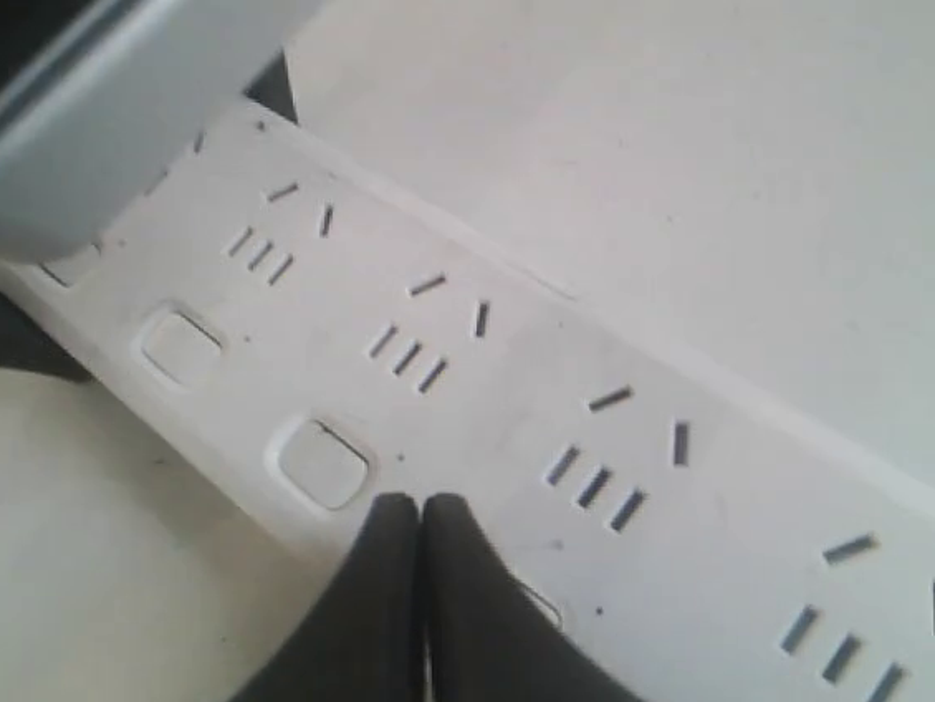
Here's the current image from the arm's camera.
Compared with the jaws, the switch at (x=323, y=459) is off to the left.
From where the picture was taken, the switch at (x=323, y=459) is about 14 cm away.
